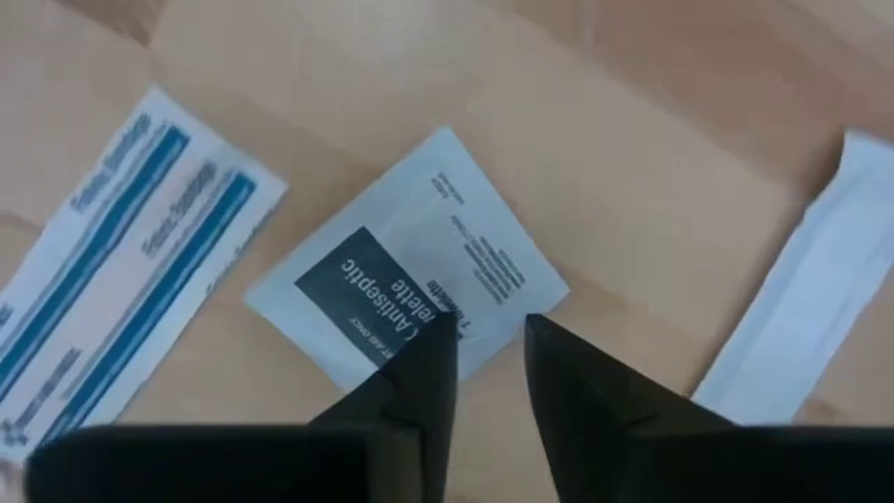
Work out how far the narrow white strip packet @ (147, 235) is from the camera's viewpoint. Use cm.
8.2 cm.
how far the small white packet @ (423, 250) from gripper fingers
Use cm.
3.1 cm.
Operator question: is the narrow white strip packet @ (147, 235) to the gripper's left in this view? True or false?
True.
